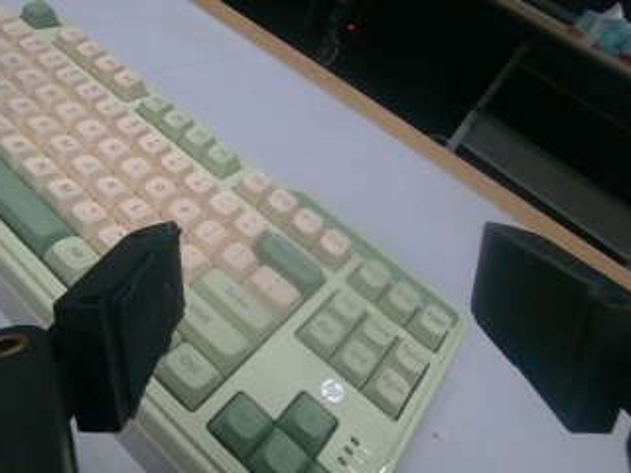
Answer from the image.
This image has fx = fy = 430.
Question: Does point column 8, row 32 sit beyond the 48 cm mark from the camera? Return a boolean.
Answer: false

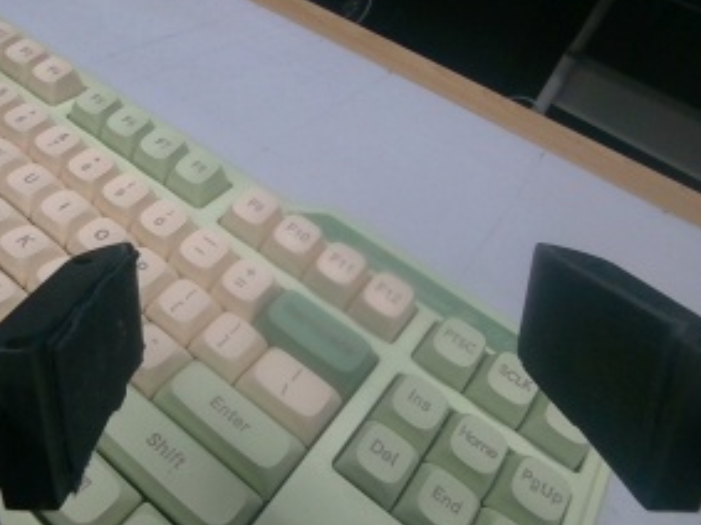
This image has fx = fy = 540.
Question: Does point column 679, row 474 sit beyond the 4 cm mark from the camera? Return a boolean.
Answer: true

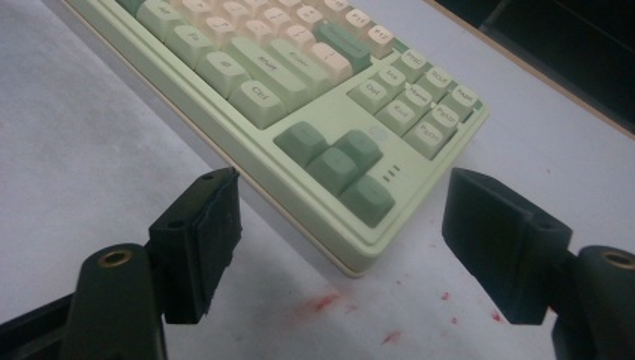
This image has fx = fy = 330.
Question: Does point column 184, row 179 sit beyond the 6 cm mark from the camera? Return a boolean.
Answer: true

